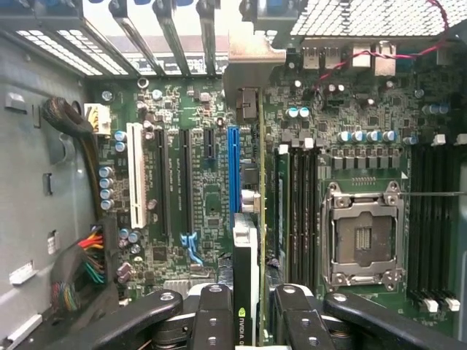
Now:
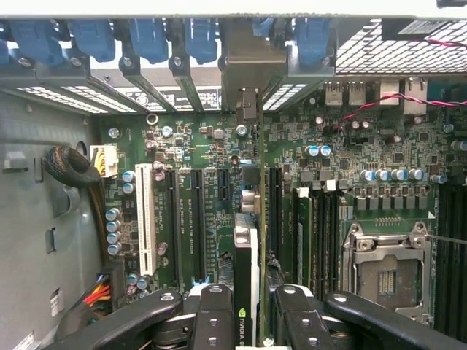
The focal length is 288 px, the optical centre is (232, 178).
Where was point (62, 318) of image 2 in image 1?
[58, 256]
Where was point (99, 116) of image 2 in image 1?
[93, 79]
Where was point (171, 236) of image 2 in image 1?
[161, 193]
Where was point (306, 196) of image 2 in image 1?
[286, 152]
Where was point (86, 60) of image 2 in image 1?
[79, 2]
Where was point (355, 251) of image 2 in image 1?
[333, 208]
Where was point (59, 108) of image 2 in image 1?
[55, 63]
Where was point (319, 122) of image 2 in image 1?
[298, 85]
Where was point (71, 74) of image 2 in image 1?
[66, 14]
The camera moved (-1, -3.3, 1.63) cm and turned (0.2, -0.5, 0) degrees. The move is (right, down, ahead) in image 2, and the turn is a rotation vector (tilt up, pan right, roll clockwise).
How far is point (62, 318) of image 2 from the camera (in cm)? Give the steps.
Same point in image 1: (58, 256)
Lens distortion: small
Corrected for the turn = (58, 256) rotated by (-0.2, 0.5, 0) degrees = (61, 257)
Disparity in y = 257 - 318 = -61 px
Pixels from centre = 257 - 178 = 79 px
Depth = (focal length * move down - pixels from centre * move ahead) / disparity = (288 * (-3.3) - 79 * 1.63) / (-61) = (-950.4 - 128.77) / (-61) = -1079.17 / (-61) = 17.7 cm
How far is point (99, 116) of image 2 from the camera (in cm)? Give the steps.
Same point in image 1: (93, 79)
Lens distortion: small
Corrected for the turn = (93, 79) rotated by (-0.2, 0.5, 0) degrees = (96, 81)
Disparity in y = 81 - 116 = -35 px
Pixels from centre = 81 - 178 = -97 px
Depth = (focal length * move down - pixels from centre * move ahead) / disparity = (288 * (-3.3) - (-97) * 1.63) / (-35) = (-950.4 - (-158.11)) / (-35) = -792.29 / (-35) = 22.6 cm
